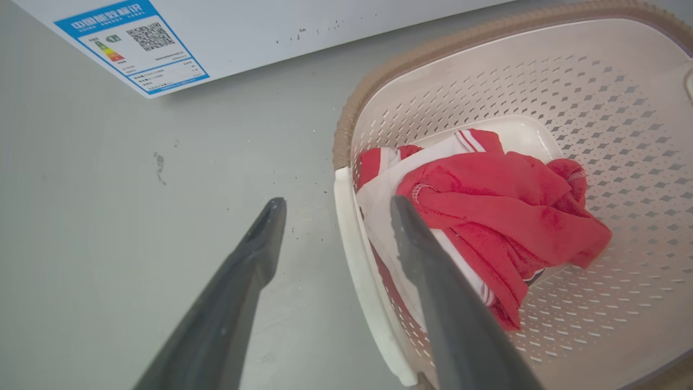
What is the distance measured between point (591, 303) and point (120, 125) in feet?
1.901

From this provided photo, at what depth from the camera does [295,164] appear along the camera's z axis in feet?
1.082

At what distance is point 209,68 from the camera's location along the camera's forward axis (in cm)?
30.3

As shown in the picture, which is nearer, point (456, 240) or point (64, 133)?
point (456, 240)

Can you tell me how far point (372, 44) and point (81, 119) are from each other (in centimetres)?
41.9

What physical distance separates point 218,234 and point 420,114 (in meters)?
0.263

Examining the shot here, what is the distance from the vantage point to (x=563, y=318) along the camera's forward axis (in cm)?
23.3

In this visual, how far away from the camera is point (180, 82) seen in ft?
1.011

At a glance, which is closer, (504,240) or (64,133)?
(504,240)

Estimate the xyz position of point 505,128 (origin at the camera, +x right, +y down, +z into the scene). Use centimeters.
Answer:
(19.7, -7.2, 32.5)

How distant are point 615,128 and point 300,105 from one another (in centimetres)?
35.0

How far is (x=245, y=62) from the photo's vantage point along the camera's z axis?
0.312 m

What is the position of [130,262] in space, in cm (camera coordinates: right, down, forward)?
(-25.6, 9.1, 30.7)

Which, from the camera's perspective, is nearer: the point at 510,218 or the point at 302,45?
the point at 510,218

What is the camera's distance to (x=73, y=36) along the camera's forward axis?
0.698 feet

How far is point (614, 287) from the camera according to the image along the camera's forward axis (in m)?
0.237

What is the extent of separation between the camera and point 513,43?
203mm

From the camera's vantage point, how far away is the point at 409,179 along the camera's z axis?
0.771 feet

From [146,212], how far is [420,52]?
357mm

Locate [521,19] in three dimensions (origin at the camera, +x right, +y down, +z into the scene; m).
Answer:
(0.123, -0.118, 0.182)

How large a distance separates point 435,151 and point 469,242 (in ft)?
0.287
